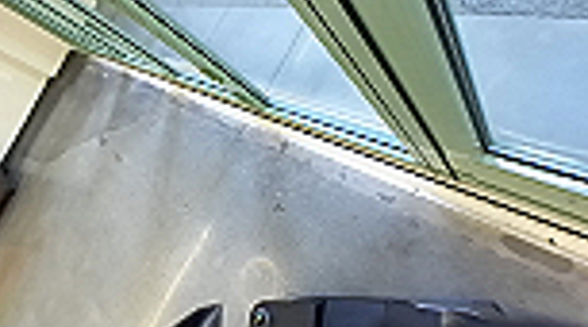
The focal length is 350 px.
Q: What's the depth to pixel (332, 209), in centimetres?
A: The depth is 128.4 centimetres.
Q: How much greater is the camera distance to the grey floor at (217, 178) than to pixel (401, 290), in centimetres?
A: Something like 67.6 centimetres.
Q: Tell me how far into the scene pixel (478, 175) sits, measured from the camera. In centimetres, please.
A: 89.6 centimetres.
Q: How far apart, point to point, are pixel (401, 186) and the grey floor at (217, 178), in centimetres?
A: Somewhere around 92.8 centimetres.
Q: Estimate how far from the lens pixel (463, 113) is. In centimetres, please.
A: Maybe 65.4 centimetres.
